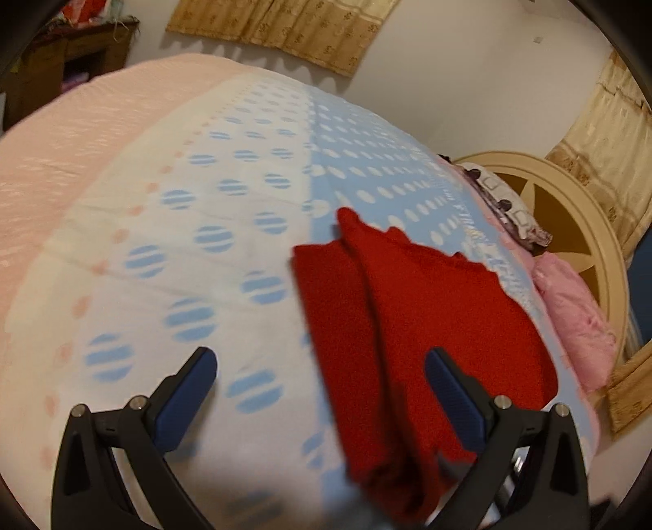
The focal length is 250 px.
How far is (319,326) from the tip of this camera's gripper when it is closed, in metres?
0.021

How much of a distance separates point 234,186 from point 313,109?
401mm

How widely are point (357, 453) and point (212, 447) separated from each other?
7.4 centimetres

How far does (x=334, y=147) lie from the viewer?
1.212ft

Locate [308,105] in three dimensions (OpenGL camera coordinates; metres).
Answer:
(-0.028, 0.388, -0.469)

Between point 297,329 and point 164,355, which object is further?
point 297,329

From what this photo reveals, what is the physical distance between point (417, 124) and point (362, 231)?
1928 millimetres

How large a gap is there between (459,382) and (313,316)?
9.8cm

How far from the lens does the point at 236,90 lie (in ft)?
1.223

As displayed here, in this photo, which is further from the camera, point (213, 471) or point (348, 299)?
point (348, 299)

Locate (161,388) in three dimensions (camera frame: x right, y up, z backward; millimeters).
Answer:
(-57, -39, -69)

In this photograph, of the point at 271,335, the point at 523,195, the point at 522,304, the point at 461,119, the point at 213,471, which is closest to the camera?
the point at 213,471

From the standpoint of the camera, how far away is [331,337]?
0.146 metres

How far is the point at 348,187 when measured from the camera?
29.9cm

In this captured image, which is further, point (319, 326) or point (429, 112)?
point (429, 112)

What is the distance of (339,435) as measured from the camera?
120 mm

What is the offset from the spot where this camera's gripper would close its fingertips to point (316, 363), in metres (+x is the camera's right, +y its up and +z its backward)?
(-0.003, -0.017, -0.013)

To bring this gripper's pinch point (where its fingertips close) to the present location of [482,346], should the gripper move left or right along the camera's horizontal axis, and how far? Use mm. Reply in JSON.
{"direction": "right", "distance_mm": 166}

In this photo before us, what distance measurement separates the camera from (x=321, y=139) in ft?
1.211

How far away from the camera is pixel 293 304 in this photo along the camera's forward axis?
16.3 centimetres

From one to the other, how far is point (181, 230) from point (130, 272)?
0.049 metres

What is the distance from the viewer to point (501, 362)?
21.0 centimetres

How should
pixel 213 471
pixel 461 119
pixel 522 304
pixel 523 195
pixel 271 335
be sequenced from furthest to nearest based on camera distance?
pixel 461 119
pixel 523 195
pixel 522 304
pixel 271 335
pixel 213 471

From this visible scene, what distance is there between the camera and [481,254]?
1.336 ft

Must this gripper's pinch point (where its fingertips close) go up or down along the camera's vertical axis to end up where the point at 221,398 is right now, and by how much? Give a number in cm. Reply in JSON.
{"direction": "down", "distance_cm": 2.6}

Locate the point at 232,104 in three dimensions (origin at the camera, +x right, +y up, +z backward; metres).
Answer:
(-0.147, 0.288, -0.323)

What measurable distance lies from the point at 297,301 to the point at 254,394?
0.070 m
